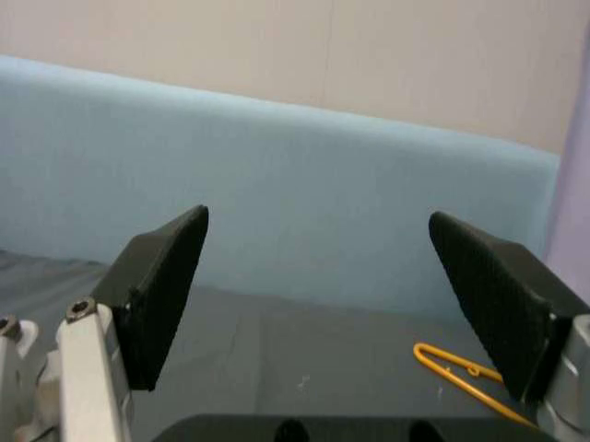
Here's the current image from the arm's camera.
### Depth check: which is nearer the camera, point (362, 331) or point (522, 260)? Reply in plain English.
Point (522, 260) is the nearer one.

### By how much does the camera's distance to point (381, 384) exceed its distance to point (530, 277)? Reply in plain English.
By about 17.1 inches.

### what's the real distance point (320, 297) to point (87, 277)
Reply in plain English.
The distance is about 21.3 inches.

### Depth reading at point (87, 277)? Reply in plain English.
About 25.8 inches from the camera.

